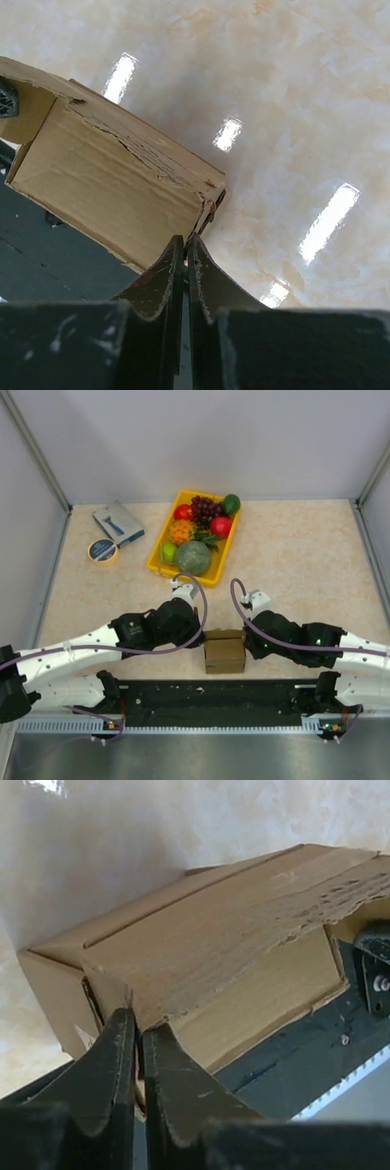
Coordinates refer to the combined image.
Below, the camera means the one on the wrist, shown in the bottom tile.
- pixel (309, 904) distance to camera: 17 centimeters.
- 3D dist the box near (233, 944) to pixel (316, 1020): 25 centimeters.
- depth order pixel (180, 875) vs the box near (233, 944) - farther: Pixel (180, 875).
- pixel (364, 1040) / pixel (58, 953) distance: 30 centimeters.
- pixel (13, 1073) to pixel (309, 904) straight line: 18 centimeters.
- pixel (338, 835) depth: 36 centimeters.
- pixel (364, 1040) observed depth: 42 centimeters.
